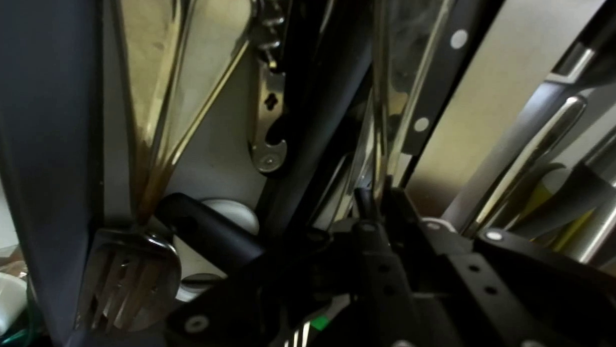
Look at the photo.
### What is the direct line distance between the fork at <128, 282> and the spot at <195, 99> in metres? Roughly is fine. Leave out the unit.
0.13

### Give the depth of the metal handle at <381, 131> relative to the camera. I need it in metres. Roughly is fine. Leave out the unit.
0.15

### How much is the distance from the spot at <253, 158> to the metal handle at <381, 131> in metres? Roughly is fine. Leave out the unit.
0.06

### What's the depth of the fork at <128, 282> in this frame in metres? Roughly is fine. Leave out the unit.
0.22

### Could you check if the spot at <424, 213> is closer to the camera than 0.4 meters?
Yes.

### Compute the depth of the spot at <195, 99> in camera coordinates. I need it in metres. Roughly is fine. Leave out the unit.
0.16

